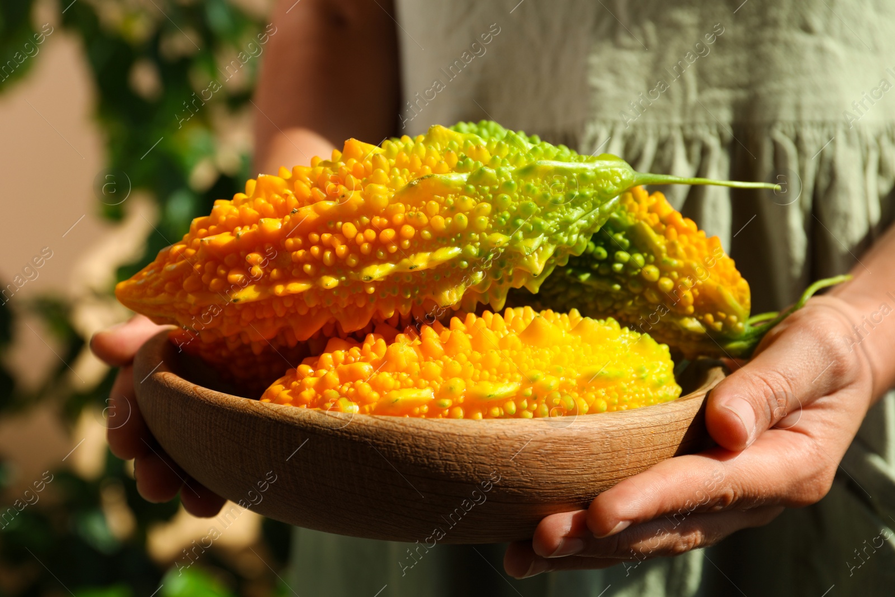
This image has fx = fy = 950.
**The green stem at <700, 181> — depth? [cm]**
around 39.6 centimeters

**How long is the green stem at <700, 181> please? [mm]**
around 61 millimeters

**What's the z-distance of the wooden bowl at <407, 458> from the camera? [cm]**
around 31.3 centimeters

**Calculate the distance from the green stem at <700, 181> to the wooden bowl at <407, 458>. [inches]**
around 7.0 inches

